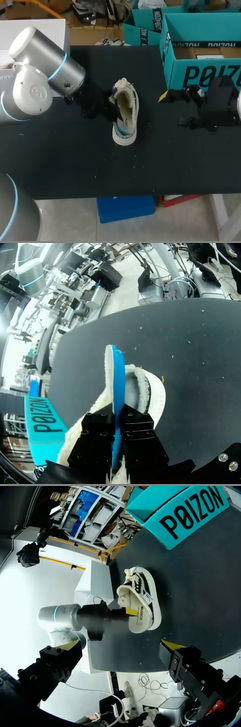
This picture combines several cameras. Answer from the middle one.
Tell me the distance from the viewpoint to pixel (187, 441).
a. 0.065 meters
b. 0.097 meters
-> b
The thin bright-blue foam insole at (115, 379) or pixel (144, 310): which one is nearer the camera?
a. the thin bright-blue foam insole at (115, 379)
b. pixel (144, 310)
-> a
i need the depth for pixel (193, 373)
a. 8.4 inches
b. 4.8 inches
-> b
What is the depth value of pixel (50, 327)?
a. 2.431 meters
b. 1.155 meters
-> b
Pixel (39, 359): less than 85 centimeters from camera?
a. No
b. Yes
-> a
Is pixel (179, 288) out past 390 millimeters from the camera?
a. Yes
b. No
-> a
